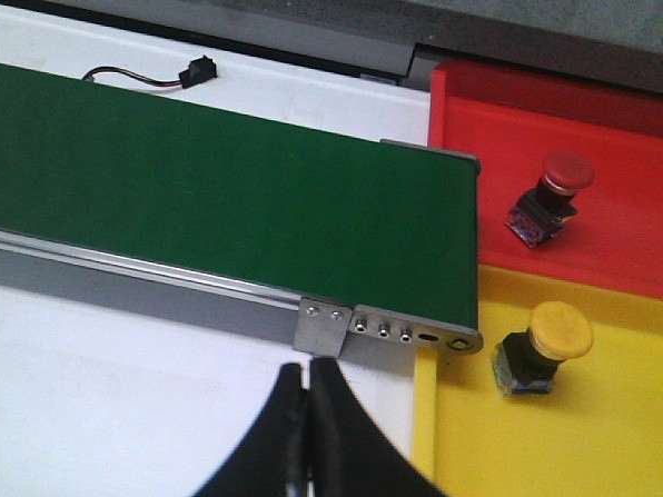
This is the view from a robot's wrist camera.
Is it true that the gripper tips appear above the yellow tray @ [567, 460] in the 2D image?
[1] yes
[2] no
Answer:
[1] yes
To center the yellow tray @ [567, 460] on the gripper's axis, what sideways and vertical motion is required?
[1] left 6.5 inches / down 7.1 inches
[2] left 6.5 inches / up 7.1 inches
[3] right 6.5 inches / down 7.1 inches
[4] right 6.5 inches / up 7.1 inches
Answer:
[3] right 6.5 inches / down 7.1 inches
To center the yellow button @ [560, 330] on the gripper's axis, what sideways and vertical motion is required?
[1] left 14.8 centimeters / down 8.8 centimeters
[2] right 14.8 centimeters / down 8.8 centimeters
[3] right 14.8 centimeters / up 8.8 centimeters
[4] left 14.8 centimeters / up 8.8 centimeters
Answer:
[2] right 14.8 centimeters / down 8.8 centimeters
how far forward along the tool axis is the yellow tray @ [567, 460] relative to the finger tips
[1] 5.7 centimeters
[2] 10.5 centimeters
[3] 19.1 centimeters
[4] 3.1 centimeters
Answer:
[3] 19.1 centimeters
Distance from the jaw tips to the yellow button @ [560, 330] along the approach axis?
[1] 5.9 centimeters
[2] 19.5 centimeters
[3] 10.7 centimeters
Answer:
[2] 19.5 centimeters
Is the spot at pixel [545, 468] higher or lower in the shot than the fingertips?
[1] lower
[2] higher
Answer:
[1] lower
